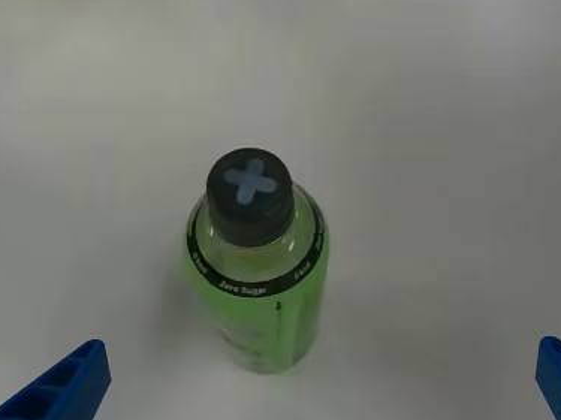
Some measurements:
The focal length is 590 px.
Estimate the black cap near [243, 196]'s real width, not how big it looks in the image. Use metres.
Roughly 0.03 metres.
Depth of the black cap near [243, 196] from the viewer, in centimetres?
Roughly 20 centimetres.
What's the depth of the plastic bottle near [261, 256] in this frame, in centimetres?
Roughly 22 centimetres.
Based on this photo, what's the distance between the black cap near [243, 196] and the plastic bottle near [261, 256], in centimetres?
Roughly 3 centimetres.
